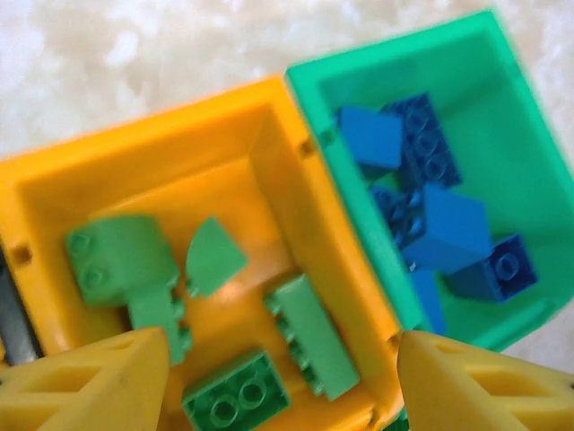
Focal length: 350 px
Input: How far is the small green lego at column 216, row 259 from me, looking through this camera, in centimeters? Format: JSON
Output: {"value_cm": 17.7}
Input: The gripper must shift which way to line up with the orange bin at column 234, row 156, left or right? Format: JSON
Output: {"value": "left"}
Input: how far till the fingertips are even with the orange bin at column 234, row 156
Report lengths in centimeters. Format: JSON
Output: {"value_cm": 13.2}
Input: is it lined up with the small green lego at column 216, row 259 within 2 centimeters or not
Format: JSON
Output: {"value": false}
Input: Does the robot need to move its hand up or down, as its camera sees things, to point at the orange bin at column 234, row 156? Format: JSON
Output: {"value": "up"}
